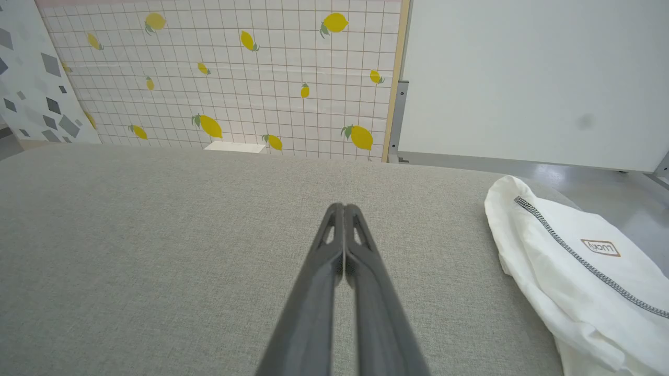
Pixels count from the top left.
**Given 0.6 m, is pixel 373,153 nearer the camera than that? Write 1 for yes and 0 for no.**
0

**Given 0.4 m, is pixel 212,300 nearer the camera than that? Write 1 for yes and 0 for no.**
1

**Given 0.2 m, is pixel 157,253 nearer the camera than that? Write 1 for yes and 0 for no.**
0

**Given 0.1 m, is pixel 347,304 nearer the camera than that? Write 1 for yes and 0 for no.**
0

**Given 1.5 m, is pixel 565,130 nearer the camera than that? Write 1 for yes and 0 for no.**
1

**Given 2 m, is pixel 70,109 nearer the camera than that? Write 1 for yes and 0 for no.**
1

